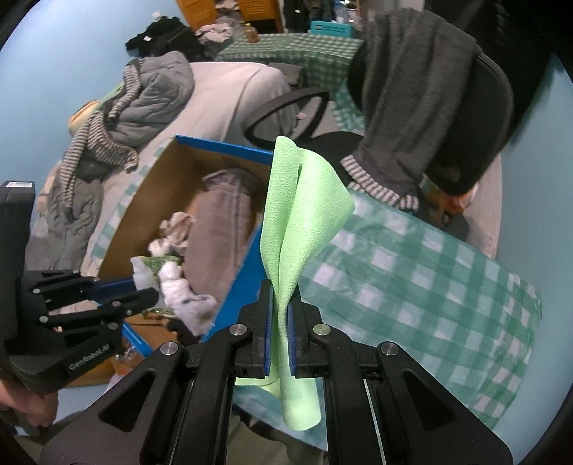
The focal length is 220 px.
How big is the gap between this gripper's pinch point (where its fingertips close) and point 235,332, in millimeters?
54

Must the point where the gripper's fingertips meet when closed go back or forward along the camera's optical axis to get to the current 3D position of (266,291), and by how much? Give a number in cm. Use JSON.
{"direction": "back", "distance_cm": 2.4}

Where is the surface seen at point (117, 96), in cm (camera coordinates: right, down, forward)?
(-96.8, -81.9, 88.2)

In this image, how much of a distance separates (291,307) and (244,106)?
3.448ft

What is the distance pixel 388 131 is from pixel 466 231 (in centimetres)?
33.0

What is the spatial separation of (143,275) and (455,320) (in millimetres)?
409

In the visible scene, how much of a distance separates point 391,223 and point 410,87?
35.2cm

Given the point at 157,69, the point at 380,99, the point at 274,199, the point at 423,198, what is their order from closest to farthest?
the point at 274,199, the point at 380,99, the point at 423,198, the point at 157,69

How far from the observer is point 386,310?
0.27 meters

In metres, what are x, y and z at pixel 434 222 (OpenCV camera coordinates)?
(0.584, -0.034, 0.669)

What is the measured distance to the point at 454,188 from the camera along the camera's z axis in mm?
392

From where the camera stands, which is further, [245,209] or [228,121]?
[228,121]

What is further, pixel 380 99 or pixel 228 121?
pixel 228 121

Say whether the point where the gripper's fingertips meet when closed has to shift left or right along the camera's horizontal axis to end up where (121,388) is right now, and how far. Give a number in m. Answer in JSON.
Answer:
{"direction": "left", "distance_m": 0.049}

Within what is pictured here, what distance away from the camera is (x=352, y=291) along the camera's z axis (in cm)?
29.0

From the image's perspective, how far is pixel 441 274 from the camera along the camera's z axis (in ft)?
0.86

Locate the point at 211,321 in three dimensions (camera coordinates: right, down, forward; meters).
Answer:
(-0.088, 0.119, 0.267)

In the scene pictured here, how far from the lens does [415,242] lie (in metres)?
0.29

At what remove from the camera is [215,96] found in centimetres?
92.5

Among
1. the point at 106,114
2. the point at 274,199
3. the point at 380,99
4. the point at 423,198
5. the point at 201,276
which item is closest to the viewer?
the point at 274,199

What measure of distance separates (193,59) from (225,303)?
2.04 metres

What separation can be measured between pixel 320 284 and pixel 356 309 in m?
0.06

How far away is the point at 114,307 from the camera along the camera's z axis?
120mm

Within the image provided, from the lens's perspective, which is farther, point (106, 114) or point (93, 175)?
point (93, 175)

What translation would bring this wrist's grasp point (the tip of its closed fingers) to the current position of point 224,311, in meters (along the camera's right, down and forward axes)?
(-0.056, 0.046, 0.086)

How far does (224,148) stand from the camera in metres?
0.30

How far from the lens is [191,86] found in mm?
979
